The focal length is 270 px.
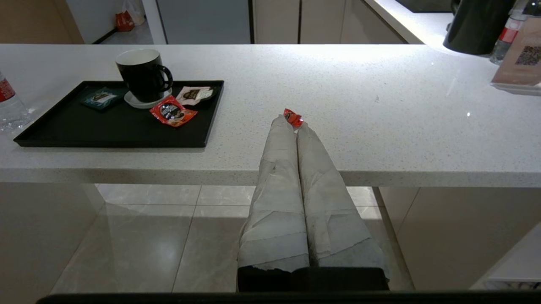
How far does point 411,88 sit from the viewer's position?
0.67 meters

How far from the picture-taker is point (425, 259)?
3.391ft

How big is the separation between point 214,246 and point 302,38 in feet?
5.31

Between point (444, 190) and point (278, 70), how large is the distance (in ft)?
2.31

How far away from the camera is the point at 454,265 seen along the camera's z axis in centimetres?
88.9

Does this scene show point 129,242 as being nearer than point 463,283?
No

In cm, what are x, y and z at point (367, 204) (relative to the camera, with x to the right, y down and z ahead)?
(51.9, 27.9, 147.1)

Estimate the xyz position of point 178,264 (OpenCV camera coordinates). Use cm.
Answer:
(-41.6, 50.5, 121.9)

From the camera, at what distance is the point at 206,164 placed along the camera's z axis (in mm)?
461

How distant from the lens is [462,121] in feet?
1.85

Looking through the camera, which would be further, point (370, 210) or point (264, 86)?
point (370, 210)

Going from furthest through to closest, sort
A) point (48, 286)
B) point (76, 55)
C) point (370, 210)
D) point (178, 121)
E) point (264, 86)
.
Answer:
point (370, 210)
point (48, 286)
point (76, 55)
point (264, 86)
point (178, 121)

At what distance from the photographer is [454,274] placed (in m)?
0.89

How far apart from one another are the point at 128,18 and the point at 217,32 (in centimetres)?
281.0

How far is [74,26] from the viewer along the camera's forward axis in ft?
9.18

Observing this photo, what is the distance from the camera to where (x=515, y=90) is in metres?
0.67

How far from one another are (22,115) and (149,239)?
2.960ft
